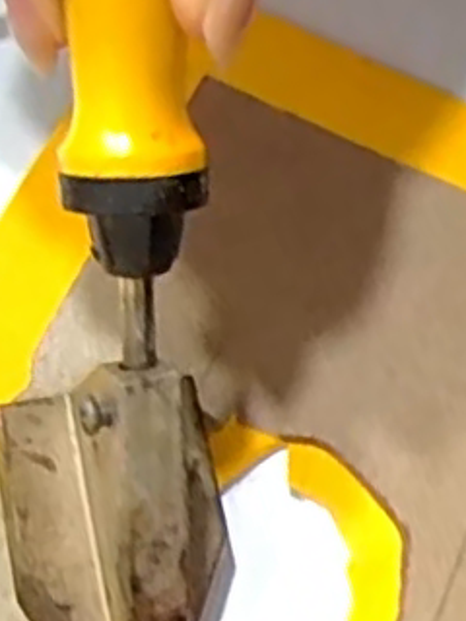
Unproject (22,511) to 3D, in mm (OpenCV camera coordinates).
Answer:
(-33, 31, 172)

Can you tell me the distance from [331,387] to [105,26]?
0.086 metres

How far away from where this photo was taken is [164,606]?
16.5 centimetres

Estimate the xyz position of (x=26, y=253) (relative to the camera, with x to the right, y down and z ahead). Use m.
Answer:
(-0.039, -0.011, 0.204)

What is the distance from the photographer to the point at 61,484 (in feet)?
0.576

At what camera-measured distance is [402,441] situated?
0.658ft

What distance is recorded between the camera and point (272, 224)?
21.1cm

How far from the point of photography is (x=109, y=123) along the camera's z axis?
0.483 feet

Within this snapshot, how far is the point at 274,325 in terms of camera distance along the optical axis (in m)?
0.206

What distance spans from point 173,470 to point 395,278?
71mm

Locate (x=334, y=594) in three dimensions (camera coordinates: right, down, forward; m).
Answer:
(0.017, 0.047, 0.192)

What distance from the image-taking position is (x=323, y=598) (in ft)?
0.629

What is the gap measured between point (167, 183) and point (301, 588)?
0.081 metres

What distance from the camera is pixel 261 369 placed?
7.99 inches

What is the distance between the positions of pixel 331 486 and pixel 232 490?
1.7cm

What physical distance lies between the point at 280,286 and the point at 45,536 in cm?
6.6

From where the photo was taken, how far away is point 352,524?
196 mm
